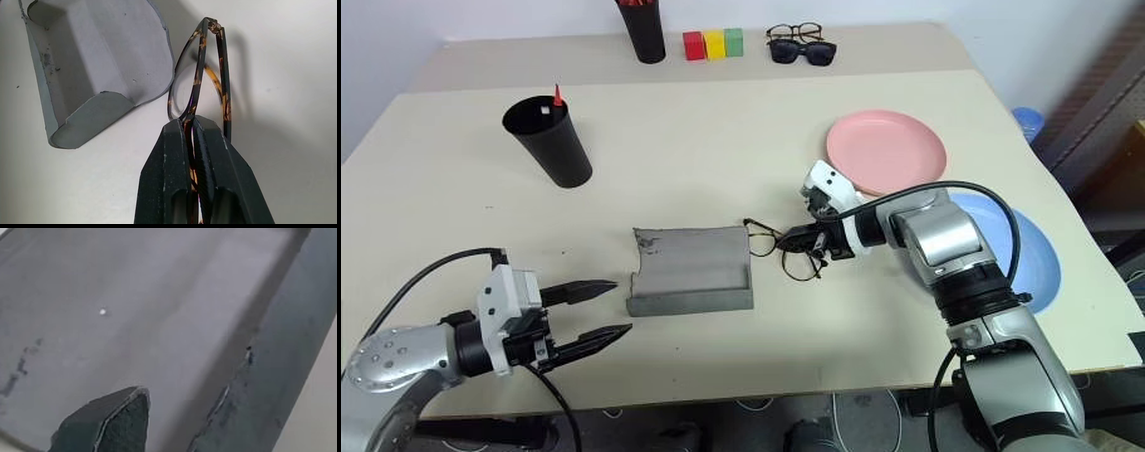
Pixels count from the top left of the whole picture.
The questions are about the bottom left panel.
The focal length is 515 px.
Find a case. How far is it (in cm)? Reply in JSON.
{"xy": [160, 293], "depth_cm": 21.2}
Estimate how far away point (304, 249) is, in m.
0.179
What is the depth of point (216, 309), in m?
0.206
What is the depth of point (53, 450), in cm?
7.4
